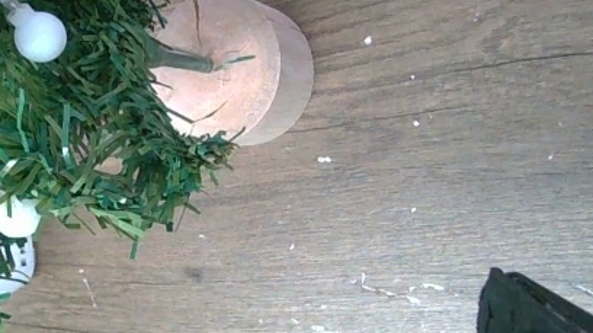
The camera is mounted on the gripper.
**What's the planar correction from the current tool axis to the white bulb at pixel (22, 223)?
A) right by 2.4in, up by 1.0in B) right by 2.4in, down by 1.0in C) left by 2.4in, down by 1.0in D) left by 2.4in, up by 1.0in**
C

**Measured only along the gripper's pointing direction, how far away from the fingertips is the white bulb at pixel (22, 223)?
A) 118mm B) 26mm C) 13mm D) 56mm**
D

